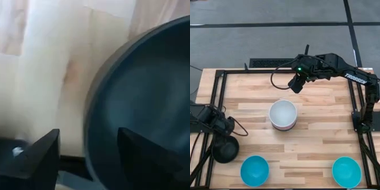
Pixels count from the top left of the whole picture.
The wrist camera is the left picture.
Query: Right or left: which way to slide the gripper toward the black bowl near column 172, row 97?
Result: Right, no doubt.
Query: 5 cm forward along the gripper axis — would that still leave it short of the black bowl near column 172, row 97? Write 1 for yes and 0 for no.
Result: 1
